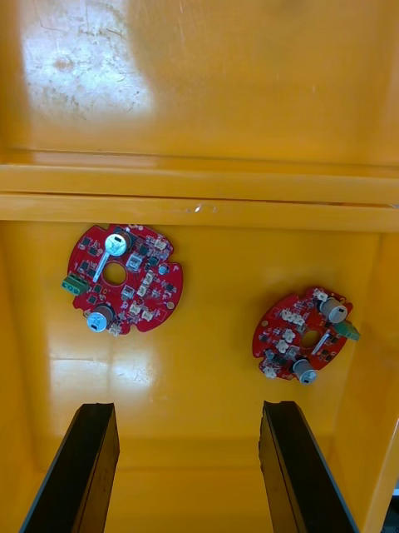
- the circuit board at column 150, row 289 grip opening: 9 centimetres
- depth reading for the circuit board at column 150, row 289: 25 centimetres
